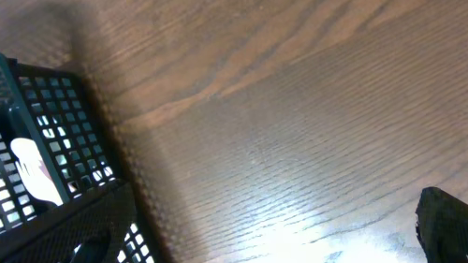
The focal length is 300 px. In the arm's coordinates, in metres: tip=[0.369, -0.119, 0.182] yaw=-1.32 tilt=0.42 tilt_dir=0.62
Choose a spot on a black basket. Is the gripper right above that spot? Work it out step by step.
Black basket: at (34, 107)
Spot straight below the gripper: (307, 126)
Error right in the image ≈ -0.220 m
Error up in the image ≈ 0.018 m
Image right, in the arm's axes = (cos(yaw), sin(yaw)) = (cos(-1.32), sin(-1.32)) = (0.248, -0.969)
Image up, in the arm's axes = (-sin(yaw), cos(yaw)) = (0.969, 0.248)
Move = error right × image right + error up × image up = -0.220 × (0.248, -0.969) + 0.018 × (0.969, 0.248) = (-0.037, 0.218) m
Target = tip + move = (0.369, -0.119) + (-0.037, 0.218) = (0.332, 0.099) m
Length of the move = √((-0.037)² + 0.218²) = 0.221 m
Lined up (within 0.02 m)? 0.221 ≥ 0.02, so no
